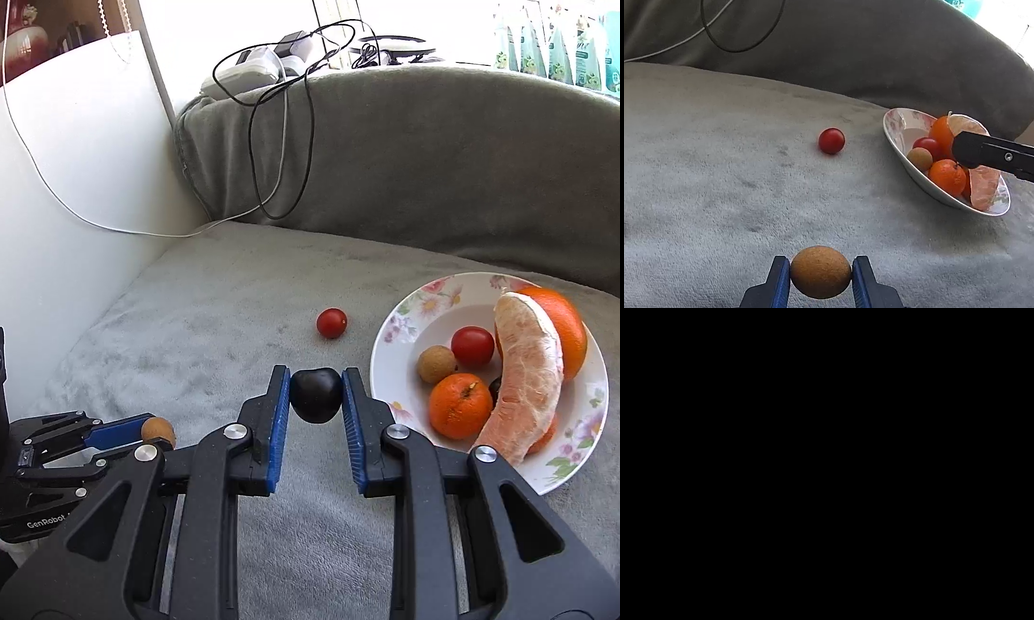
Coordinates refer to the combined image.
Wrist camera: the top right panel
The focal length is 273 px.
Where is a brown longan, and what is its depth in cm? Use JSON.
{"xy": [821, 272], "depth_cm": 11.2}
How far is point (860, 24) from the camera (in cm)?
31.3
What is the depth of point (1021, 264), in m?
0.235
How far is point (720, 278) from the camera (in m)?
0.141
